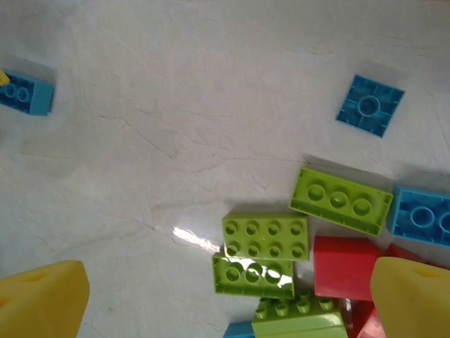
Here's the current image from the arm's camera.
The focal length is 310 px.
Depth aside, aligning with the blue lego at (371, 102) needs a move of 9 centimetres to the right and 2 centimetres up.
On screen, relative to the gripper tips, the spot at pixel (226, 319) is lower.
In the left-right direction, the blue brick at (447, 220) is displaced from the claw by 14 centimetres to the right.
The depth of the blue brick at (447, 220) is 20 centimetres.
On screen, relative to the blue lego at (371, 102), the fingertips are lower.
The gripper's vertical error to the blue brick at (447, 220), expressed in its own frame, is 5 centimetres down.
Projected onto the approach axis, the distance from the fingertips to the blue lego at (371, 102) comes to 13 centimetres.
